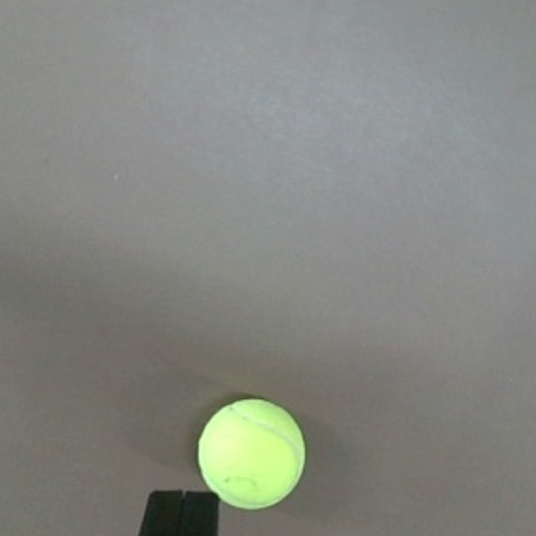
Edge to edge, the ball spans 6.6 cm.
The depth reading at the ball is 43.9 cm.
